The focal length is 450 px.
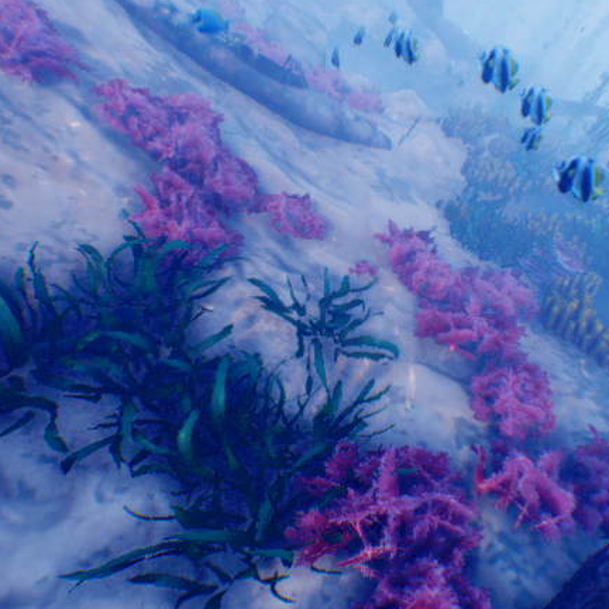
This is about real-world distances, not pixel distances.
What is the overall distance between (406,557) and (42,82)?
756 centimetres

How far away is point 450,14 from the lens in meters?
32.1

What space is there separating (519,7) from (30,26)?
59.0 meters

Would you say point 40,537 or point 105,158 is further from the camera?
point 105,158

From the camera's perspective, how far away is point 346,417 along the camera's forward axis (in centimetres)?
552

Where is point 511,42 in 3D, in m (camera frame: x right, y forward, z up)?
(21.60, 42.47, 27.38)

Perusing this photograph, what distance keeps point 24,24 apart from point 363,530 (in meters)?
7.77

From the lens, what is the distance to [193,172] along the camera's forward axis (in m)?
7.13

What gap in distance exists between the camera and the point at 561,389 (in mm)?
6530

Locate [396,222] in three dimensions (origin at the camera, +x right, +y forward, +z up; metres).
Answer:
(1.99, 9.36, 1.79)

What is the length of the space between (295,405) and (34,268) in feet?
10.2

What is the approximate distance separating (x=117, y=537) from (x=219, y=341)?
85.7 inches

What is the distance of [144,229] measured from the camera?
6.04 m

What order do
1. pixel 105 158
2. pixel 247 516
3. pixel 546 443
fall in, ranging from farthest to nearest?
pixel 105 158
pixel 546 443
pixel 247 516

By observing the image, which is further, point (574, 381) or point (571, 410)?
point (574, 381)

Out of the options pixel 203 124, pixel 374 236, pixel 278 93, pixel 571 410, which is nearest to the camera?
pixel 571 410

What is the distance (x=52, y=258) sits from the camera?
543 cm

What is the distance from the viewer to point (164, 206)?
6.56 metres

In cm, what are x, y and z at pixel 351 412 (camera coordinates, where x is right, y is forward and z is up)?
(60, 560, -127)

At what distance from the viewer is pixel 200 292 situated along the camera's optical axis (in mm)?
6029

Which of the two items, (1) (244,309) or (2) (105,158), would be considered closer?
(1) (244,309)

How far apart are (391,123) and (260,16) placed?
858 cm

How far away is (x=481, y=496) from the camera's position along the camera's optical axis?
504 centimetres
